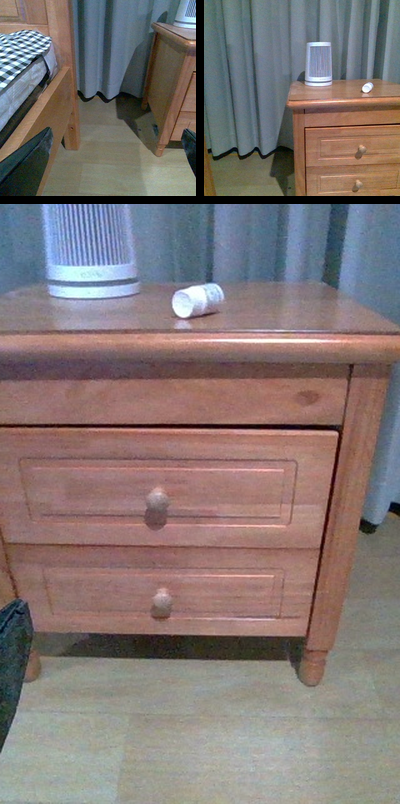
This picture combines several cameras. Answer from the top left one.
My fingers vs the checked mattress at (x=0, y=57): how far apart, left to right? Roughly is fine.
=> 19 centimeters left
How far should the end effector advance along its axis to be level with the checked mattress at (x=0, y=57)? Roughly is fine.
=> 21 centimeters
